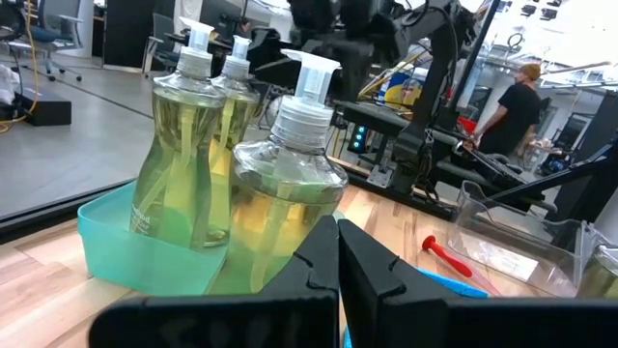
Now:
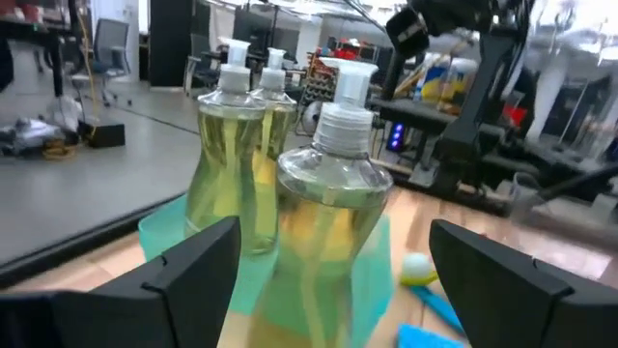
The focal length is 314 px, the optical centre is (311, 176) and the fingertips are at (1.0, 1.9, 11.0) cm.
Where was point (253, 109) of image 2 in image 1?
[213, 97]
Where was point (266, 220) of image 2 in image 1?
[221, 212]
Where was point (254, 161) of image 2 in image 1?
[211, 151]
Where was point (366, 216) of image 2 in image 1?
[318, 212]
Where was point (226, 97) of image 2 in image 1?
[185, 81]
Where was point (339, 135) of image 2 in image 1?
[297, 129]
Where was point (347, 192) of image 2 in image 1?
[301, 187]
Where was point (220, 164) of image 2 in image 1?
[174, 152]
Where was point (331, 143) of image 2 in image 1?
[289, 137]
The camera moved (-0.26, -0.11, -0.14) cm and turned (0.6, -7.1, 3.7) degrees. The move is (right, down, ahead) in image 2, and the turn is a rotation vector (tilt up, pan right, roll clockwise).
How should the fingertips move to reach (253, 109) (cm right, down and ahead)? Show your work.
In image 1: (213, 97)
Lens distortion: small
With the camera's turn undone = (213, 97) rotated by (-0.6, 7.1, -3.7) degrees = (250, 108)
Shift in x = 250 − 253 = -3 px, too small to triangulate
Depth ≈ 28.0 cm
Right of the camera = (x − centre x) × depth ÷ focal length = (253 − 311) × 28.0 ÷ 314 = -5.2 cm
Down from the camera = (y − centre y) × depth ÷ focal length = (109 − 176) × 28.0 ÷ 314 = -6.0 cm
From the fingertips = (right, down, depth) − fingertips = (-5.2, -6.0, 28.0) − (1.0, 1.9, 11.0) = (-6.2, -7.9, 17.0) cm
Between the fingers? no
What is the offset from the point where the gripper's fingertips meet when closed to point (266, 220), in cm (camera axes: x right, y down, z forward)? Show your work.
In image 1: (221, 212)
Lens distortion: small
With the camera's turn undone = (221, 212) rotated by (-0.6, 7.1, -3.7) degrees = (264, 219)
Shift in x = 264 − 266 = -2 px, too small to triangulate
Depth ≈ 34.2 cm
Right of the camera = (x − centre x) × depth ÷ focal length = (266 − 311) × 34.2 ÷ 314 = -4.9 cm
Down from the camera = (y − centre y) × depth ÷ focal length = (220 − 176) × 34.2 ÷ 314 = 4.8 cm
From the fingertips = (right, down, depth) − fingertips = (-4.9, 4.8, 34.2) − (1.0, 1.9, 11.0) = (-5.9, 2.9, 23.2) cm
Between the fingers? no
